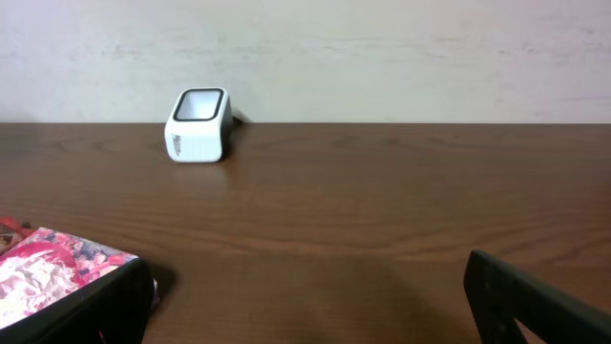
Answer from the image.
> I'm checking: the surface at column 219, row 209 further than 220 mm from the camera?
Yes
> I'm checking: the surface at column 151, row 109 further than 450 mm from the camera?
Yes
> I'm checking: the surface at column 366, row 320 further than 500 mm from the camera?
No
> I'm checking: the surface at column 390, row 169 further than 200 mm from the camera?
Yes
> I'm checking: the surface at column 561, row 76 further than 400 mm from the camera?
Yes
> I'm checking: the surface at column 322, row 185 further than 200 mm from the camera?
Yes
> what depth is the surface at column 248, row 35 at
536 mm
